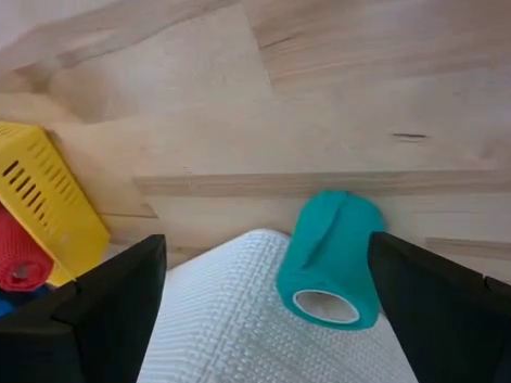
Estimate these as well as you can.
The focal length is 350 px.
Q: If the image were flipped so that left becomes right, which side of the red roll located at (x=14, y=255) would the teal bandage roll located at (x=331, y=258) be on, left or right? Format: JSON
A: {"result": "left"}
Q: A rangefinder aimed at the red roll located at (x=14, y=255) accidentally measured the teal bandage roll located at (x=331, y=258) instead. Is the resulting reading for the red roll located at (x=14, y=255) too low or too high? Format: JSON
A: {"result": "too low"}
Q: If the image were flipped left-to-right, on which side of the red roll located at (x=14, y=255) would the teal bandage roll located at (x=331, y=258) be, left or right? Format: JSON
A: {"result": "left"}
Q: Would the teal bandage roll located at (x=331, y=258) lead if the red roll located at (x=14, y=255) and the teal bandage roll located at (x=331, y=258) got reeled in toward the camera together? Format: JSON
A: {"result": "yes"}
